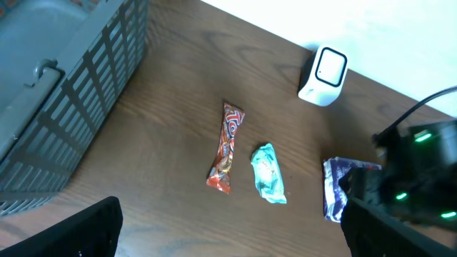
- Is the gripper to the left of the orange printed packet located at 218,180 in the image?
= no
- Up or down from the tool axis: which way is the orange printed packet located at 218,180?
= down
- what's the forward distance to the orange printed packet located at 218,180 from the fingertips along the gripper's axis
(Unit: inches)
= 11.1
